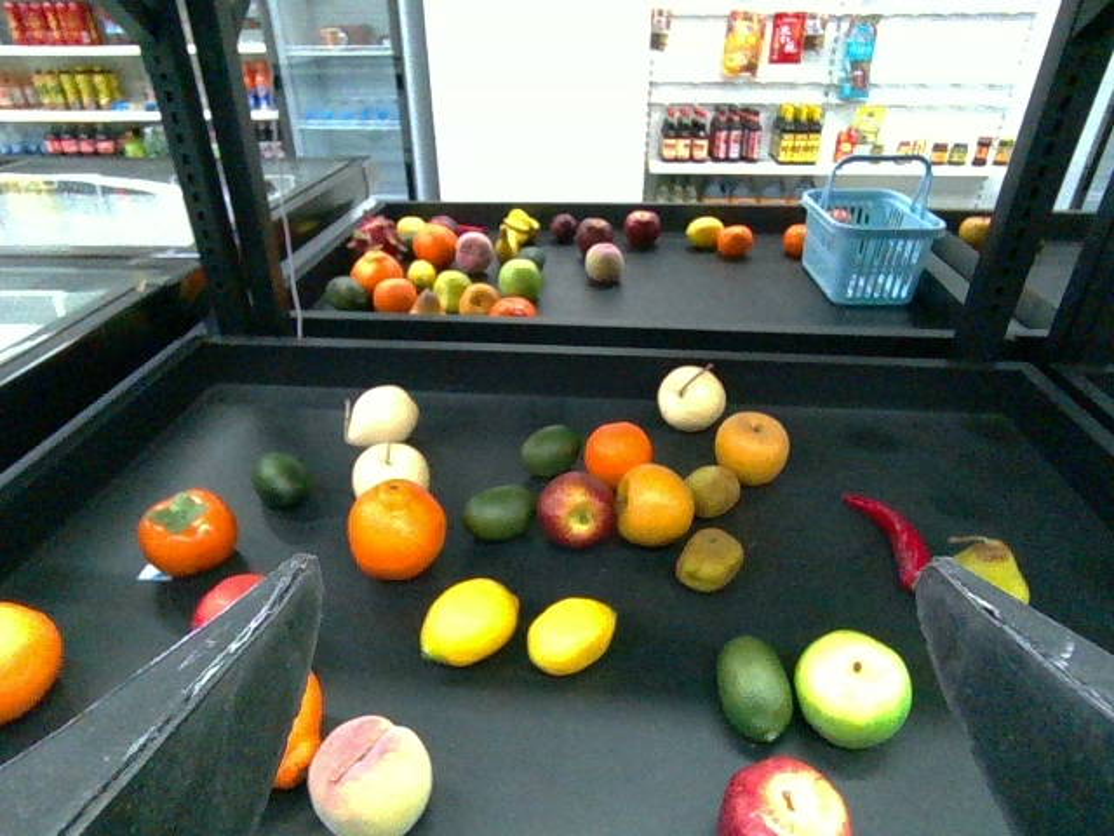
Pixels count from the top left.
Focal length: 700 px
What's the actual width across the bigger lemon at (470, 622)?
7.6 centimetres

What distance is there between the green apple at (853, 683) and the red chilli at (911, 549)?
24.7 centimetres

Which is the closer of the two, the bigger lemon at (470, 622) or the red chilli at (911, 549)?
The bigger lemon

how far is the bigger lemon at (470, 622) from the red apple at (775, 796) in real life
27.4 centimetres

Which object, the green apple at (853, 683) or the red apple at (775, 796), has more distance to the camera?
The green apple

